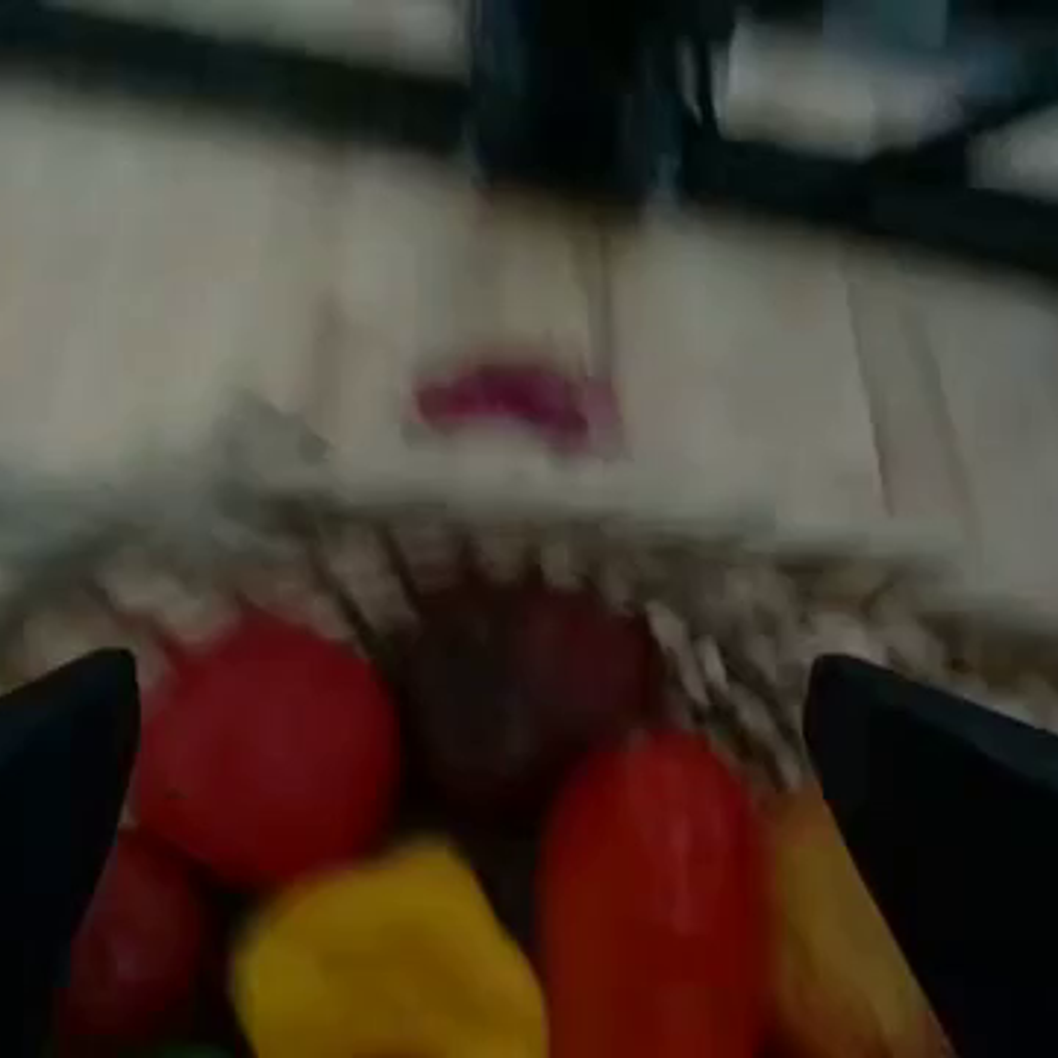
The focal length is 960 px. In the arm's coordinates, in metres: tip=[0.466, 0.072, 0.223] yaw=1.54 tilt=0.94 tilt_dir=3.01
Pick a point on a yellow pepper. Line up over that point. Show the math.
Yellow pepper: pixel (324, 994)
Where the gripper would land: (375, 933)
Error right in the picture ≈ -0.012 m
Error up in the picture ≈ -0.012 m
Picture right, in the arm's axes = (cos(yaw), sin(yaw)) = (cos(1.54), sin(1.54)) = (0.031, 1.000)
Picture up, in the arm's axes = (-sin(yaw), cos(yaw)) = (-1.000, 0.031)
Move = error right × picture right + error up × picture up = -0.012 × (0.031, 1.000) + (-0.012) × (-1.000, 0.031) = (0.012, -0.012) m
Target = tip + move = (0.466, 0.072) + (0.012, -0.012) = (0.478, 0.060) m
Length of the move = √(0.012² + (-0.012)²) = 0.017 m
Lined up before moving (within 0.02 m)? 0.017 < 0.02, so yes
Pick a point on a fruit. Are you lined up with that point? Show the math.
Fruit: pixel (847, 994)
Where the gripper would land: (375, 933)
Error right in the picture ≈ 0.117 m
Error up in the picture ≈ -0.010 m
Picture right, in the arm's axes = (cos(yaw), sin(yaw)) = (cos(1.54), sin(1.54)) = (0.031, 1.000)
Picture up, in the arm's axes = (-sin(yaw), cos(yaw)) = (-1.000, 0.031)
Move = error right × picture right + error up × picture up = 0.117 × (0.031, 1.000) + (-0.010) × (-1.000, 0.031) = (0.014, 0.117) m
Target = tip + move = (0.466, 0.072) + (0.014, 0.117) = (0.480, 0.189) m
Length of the move = √(0.014² + 0.117²) = 0.118 m
Lined up (within 0.02 m)? 0.118 ≥ 0.02, so no
